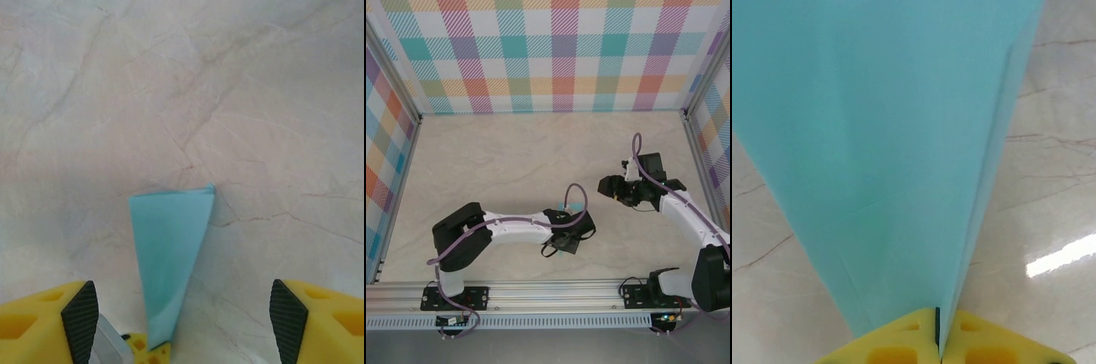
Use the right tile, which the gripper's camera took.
How do I reposition the tool tip sideways and up or down so it's aimed at the teal paper plane at (x=892, y=150)?
A) left by 1.3 centimetres, down by 4.6 centimetres
B) left by 1.3 centimetres, up by 4.6 centimetres
B
How far in front of the tool tip does the teal paper plane at (x=892, y=150) sit along the gripper's axis, ignoring sideways offset?
A) 3.3 centimetres
B) 6.6 centimetres
C) 1.7 centimetres
D) 13.2 centimetres
C
